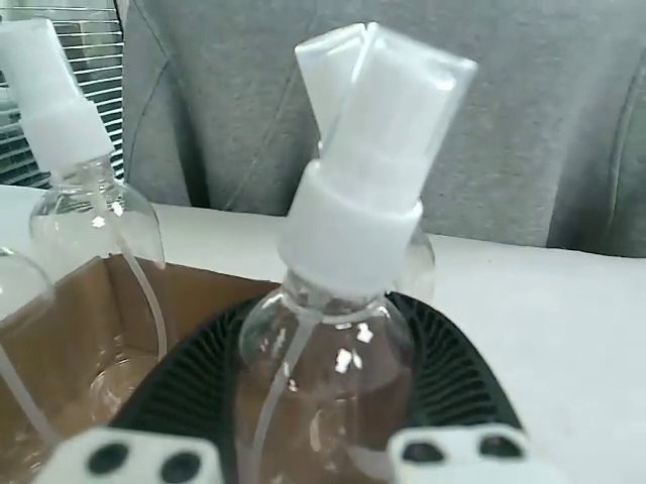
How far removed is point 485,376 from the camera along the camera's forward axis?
93mm

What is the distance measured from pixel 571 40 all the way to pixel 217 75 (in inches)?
10.36

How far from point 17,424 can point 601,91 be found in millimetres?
399

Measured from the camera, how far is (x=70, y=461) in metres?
0.070

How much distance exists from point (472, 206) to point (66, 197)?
283 mm

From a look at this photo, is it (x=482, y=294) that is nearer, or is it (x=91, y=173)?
(x=91, y=173)

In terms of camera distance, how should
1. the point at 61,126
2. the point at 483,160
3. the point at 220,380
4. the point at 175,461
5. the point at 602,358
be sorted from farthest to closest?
1. the point at 483,160
2. the point at 602,358
3. the point at 61,126
4. the point at 220,380
5. the point at 175,461

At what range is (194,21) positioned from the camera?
36.0cm

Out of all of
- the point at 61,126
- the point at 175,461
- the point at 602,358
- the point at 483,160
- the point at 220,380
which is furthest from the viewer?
the point at 483,160

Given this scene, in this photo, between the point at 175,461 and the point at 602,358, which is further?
the point at 602,358

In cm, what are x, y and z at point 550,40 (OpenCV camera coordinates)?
(14.6, -13.4, 30.4)

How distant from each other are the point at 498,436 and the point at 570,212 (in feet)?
1.179

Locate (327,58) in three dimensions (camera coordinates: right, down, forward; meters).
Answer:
(-0.001, -0.042, 0.105)

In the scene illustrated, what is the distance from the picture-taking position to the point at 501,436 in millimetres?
78

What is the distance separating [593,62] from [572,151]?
6.8cm

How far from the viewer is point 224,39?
1.175 ft

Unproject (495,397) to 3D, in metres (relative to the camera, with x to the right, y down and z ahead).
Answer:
(0.031, 0.030, 0.088)

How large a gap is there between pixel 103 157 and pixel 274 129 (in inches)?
9.71

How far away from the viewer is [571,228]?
15.52 inches

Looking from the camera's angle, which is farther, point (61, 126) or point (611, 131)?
point (611, 131)

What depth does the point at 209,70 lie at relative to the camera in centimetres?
37.4

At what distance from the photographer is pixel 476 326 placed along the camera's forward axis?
259mm

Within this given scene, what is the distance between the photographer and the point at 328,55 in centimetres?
10.4
